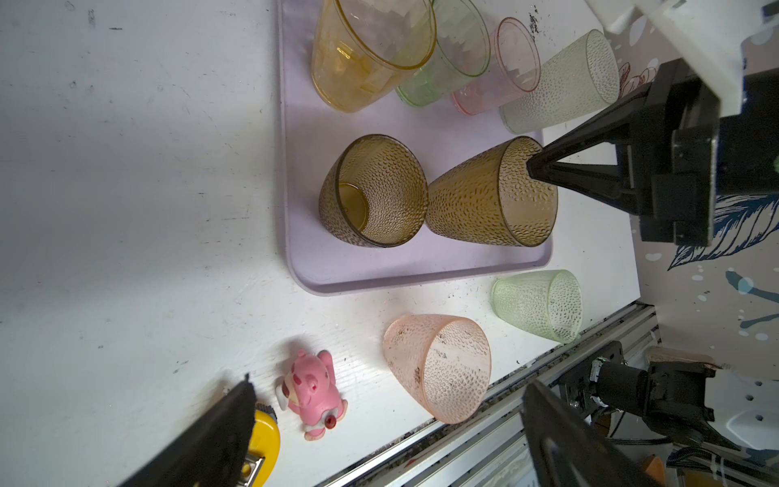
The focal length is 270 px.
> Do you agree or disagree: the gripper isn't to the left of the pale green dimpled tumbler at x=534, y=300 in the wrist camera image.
disagree
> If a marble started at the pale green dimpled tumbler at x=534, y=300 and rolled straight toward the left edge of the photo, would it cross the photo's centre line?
yes
